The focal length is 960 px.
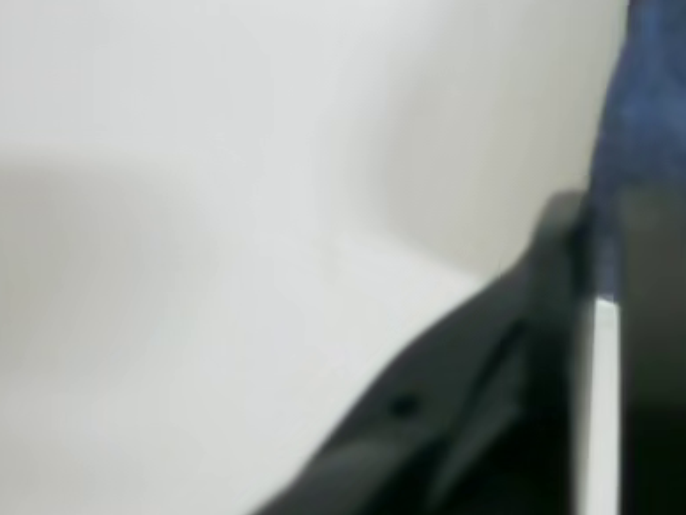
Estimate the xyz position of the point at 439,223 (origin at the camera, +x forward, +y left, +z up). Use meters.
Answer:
(0.193, -0.019, 0.007)

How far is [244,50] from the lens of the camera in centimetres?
20.4

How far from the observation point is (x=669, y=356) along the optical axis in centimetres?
8.8

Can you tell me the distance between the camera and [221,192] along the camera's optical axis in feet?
0.68

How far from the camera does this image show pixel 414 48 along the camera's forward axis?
19.2 cm

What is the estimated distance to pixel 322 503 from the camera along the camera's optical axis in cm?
7.6

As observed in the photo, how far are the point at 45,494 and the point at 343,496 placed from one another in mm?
167

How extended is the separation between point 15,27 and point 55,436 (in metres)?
0.08

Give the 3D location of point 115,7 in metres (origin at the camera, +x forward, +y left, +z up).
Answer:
(0.213, 0.041, 0.049)

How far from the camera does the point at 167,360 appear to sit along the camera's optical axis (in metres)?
0.21

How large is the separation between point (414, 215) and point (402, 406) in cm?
10.8

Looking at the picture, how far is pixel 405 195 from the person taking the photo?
0.20m

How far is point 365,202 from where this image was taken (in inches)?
7.78

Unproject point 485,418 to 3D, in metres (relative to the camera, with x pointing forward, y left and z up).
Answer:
(0.086, -0.013, -0.014)

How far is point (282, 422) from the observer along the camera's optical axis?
208 millimetres
